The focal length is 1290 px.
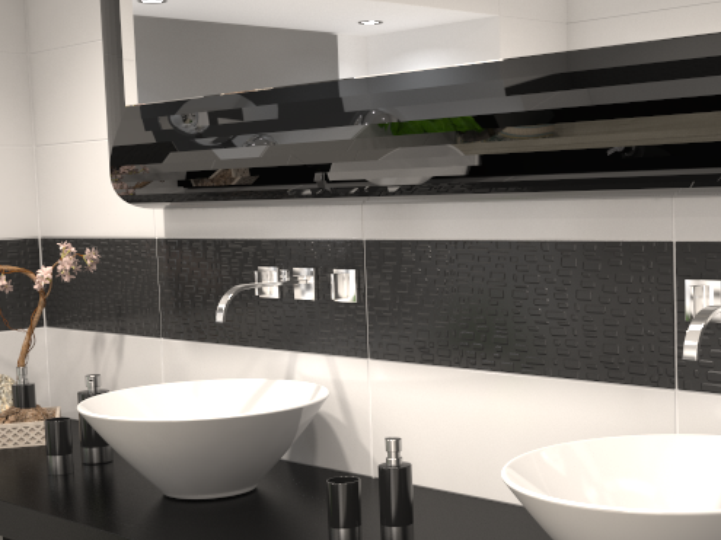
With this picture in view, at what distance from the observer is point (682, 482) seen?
2.20m

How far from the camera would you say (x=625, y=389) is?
2.45 metres

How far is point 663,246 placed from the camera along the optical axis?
2368mm

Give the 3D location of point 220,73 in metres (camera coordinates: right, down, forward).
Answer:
(-0.31, -0.43, 2.91)

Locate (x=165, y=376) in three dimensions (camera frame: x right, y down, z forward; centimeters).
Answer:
(-54, 30, 364)

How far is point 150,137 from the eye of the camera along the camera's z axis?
124 inches

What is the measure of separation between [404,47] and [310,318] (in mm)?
890

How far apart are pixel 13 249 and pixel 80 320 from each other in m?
0.32

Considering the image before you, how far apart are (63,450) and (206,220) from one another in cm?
70

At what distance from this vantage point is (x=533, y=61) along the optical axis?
7.36ft

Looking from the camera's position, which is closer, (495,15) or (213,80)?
(495,15)

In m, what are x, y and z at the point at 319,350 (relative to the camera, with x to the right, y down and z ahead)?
(-0.10, 0.19, 3.14)

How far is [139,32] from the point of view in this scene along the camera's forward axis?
10.3 ft

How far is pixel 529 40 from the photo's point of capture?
224 cm

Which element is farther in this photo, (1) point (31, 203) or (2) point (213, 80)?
(1) point (31, 203)

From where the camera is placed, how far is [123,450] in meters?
2.82

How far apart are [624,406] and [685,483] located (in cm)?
28

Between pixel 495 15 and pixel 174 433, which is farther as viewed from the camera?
pixel 174 433

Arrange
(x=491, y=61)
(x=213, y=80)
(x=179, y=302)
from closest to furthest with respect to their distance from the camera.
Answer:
(x=491, y=61)
(x=213, y=80)
(x=179, y=302)

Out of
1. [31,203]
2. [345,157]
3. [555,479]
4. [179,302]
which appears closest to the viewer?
[555,479]

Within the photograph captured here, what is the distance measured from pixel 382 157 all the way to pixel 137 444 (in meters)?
0.80

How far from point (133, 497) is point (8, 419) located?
850 millimetres

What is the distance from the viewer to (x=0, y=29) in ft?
13.2
